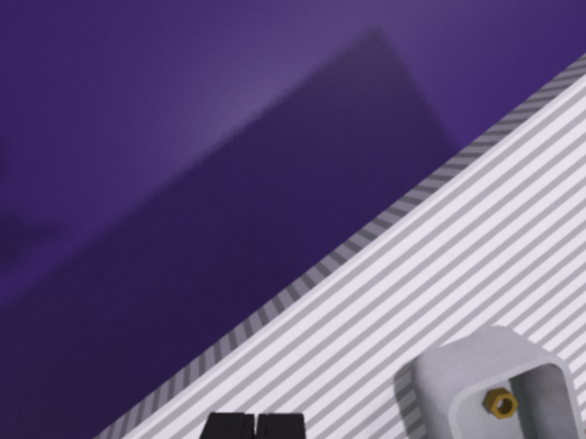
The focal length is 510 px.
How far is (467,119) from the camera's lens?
937 mm

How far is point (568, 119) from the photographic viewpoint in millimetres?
251

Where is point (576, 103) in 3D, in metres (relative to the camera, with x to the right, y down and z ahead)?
(0.138, -0.056, 0.251)

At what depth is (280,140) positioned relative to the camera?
2.888 feet

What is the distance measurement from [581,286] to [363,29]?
0.71 m

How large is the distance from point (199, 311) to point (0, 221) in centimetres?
35.1

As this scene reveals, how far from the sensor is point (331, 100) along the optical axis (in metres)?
0.89

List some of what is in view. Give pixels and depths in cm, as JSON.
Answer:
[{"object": "nut", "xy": [505, 408], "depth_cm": 25.9}]

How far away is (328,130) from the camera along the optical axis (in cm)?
89.3

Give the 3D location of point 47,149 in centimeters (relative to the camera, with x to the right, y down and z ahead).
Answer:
(-39.0, -11.1, 81.5)

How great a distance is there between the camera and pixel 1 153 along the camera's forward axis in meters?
0.80

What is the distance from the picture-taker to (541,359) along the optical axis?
22.1 cm

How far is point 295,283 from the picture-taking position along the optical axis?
0.861 feet
